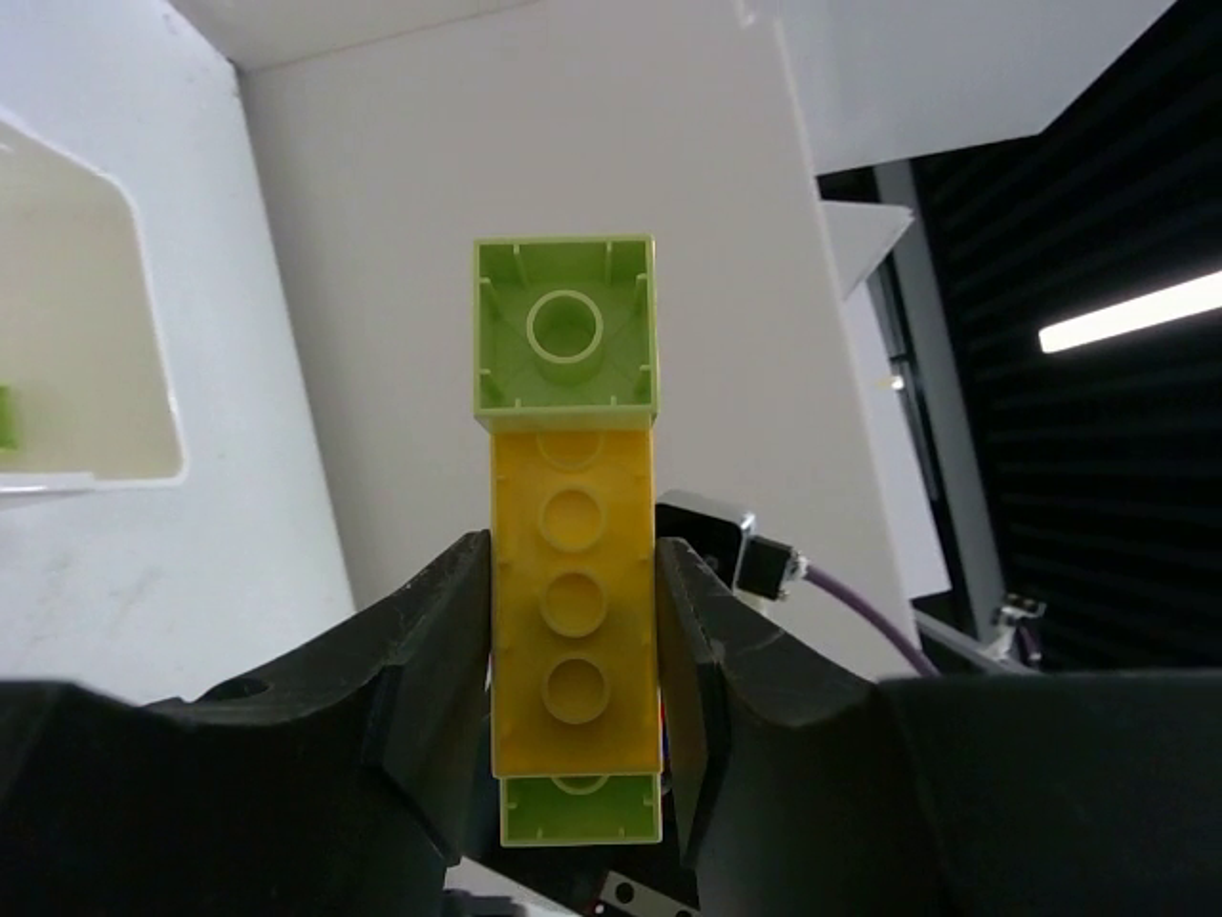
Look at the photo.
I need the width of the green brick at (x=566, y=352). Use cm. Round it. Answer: Around 3 centimetres.
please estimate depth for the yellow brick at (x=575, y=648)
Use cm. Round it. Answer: Around 14 centimetres.
